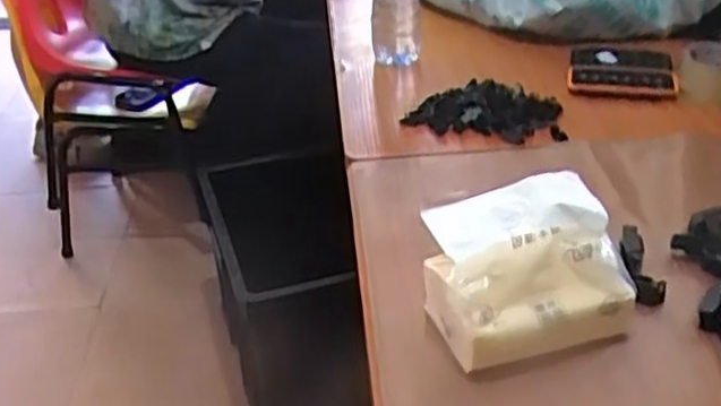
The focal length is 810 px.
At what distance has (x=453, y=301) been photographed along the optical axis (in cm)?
57.1

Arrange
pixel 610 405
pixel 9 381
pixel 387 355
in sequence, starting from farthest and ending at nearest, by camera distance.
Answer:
pixel 9 381, pixel 387 355, pixel 610 405

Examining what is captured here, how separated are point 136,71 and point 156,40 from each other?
0.081 meters

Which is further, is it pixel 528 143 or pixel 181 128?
pixel 181 128

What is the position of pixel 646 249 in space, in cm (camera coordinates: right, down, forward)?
(25.1, 4.1, 70.1)

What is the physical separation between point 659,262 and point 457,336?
9.07 inches

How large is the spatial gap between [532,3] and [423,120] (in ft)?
1.253

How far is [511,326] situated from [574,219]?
9.6 centimetres

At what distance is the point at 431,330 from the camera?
2.131 ft

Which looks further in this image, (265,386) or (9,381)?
(9,381)

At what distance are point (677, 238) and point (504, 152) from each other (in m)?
0.250

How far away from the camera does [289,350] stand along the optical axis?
50.82 inches

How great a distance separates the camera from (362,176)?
0.886 metres

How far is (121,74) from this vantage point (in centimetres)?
160.5

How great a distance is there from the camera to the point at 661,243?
2.330 ft

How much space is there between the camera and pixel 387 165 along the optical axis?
901 millimetres

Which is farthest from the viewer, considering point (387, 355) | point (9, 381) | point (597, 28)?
point (9, 381)

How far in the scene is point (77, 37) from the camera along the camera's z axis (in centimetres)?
165.1

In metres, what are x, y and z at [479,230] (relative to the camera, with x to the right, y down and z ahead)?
(0.090, 0.021, 0.608)

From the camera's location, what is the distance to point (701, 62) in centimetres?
101.9

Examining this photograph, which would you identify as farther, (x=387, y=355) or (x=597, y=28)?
(x=597, y=28)

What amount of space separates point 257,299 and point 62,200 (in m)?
0.775

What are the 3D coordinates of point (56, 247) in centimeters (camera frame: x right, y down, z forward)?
(-70.0, 10.2, 186.4)
